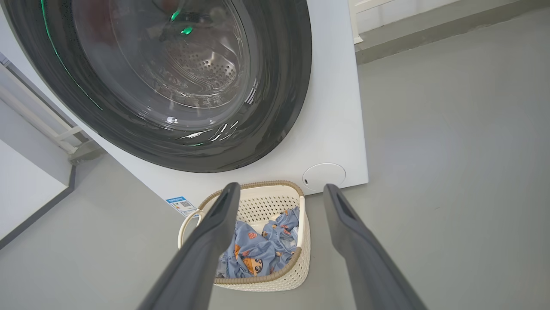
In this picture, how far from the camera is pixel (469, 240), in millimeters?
397mm.

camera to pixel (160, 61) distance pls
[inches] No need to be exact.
16in.

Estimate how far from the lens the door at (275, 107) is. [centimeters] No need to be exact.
37cm.

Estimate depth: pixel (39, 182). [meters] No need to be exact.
1.24m.

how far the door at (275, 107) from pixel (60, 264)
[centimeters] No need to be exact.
109cm.

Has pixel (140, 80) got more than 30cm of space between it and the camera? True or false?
True.

